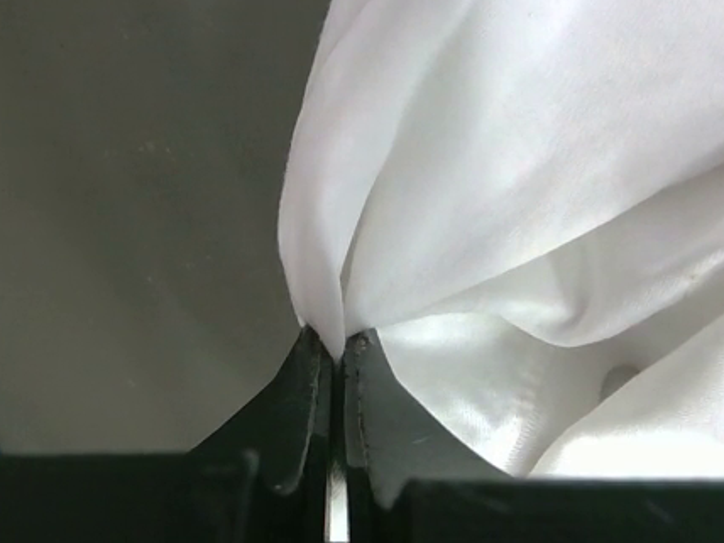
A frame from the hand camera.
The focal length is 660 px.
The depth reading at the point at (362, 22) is 133 millimetres.
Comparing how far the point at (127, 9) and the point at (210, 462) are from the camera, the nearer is the point at (210, 462).
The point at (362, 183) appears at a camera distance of 139 millimetres.
